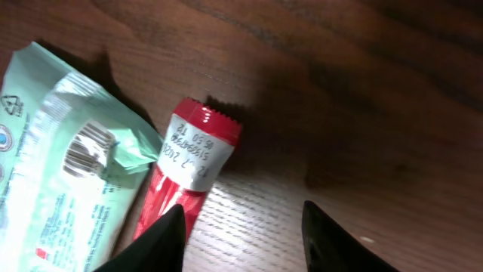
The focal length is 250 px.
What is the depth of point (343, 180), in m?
0.105
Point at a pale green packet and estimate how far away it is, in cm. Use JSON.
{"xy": [89, 149], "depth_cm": 10.3}
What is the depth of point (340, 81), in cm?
9.8
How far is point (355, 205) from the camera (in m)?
0.107
